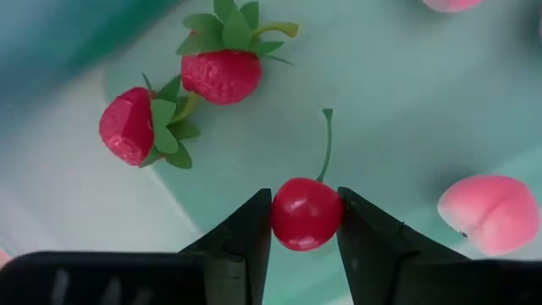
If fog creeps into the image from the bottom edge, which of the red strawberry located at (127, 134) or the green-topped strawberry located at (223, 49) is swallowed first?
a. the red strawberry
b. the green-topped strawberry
a

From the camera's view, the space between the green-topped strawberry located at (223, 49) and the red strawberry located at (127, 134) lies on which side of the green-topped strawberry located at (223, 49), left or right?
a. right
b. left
b

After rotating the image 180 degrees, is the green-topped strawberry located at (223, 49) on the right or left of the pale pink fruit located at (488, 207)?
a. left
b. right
b

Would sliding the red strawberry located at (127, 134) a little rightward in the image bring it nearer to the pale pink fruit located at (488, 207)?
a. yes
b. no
a

